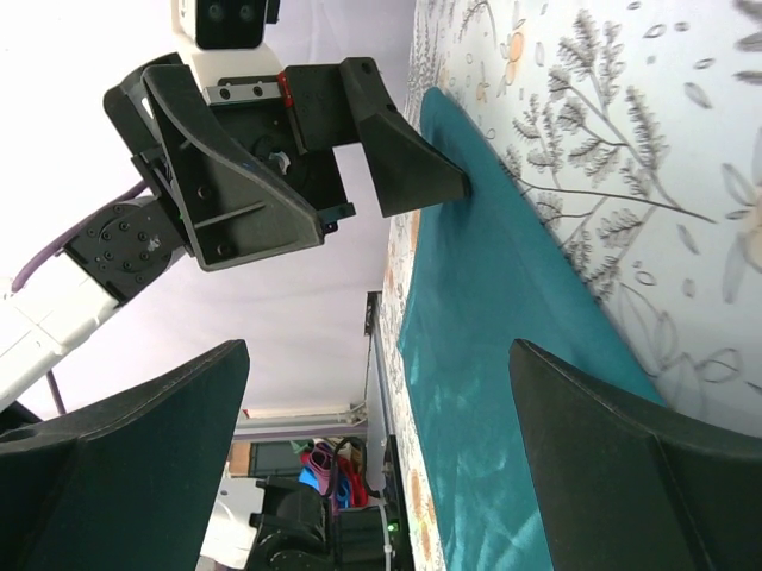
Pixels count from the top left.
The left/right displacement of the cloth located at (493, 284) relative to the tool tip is 52 mm right.
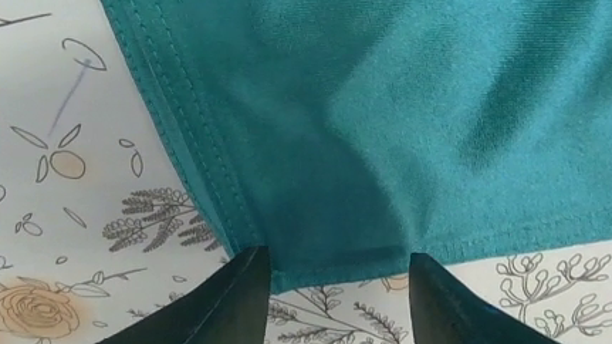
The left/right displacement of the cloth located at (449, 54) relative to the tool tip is 26 mm right.
